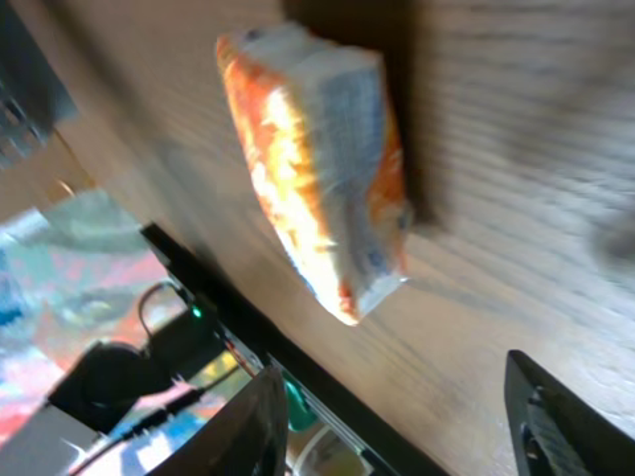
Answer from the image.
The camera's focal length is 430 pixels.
Prompt: What forward advance puts the fingertips level with the yellow snack bag at (x=311, y=110) (meters)? Number only.
Response: 0.015

Prompt: Need the left-right offset of the yellow snack bag at (x=311, y=110) wrt the fingertips. Report lengths in meters. Number only. Positive means left.
Response: 0.014

Prompt: In the wrist image, what vertical offset does the yellow snack bag at (x=311, y=110) have from the end effector's pointing axis (meters)? Number only. Use signs: + is up.
Response: 0.059

